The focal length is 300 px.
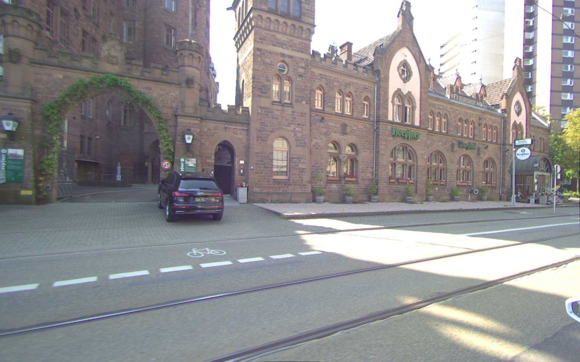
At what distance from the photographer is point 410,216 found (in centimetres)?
1404

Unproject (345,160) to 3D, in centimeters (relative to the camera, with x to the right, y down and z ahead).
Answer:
(346, -145, 1923)

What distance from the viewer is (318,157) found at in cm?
1779

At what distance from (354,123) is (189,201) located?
12782 mm

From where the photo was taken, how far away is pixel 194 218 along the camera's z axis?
1044 cm

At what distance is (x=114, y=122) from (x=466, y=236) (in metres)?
29.1

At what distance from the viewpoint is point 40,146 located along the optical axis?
12229 mm

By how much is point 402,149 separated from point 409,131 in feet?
4.20

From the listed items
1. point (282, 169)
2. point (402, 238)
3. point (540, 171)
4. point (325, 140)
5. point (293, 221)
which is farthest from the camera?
point (540, 171)

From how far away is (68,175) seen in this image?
47.6 feet

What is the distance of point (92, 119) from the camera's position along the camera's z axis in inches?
957

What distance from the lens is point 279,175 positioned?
16.4 meters

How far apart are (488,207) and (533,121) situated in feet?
68.1

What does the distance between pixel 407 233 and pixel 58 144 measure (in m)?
14.0

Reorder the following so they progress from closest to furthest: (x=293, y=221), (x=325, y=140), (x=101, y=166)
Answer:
(x=293, y=221) → (x=325, y=140) → (x=101, y=166)

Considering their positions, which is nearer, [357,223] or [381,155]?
[357,223]

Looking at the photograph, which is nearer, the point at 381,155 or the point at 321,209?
the point at 321,209

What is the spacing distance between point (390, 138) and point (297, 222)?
40.6 feet

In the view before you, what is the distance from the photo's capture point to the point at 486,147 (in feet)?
91.4

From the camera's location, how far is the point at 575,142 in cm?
3463

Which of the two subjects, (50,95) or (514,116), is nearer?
(50,95)

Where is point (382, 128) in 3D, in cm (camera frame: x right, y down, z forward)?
(607, -352, 2001)

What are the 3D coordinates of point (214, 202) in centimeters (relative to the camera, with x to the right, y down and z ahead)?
(-259, 61, 995)
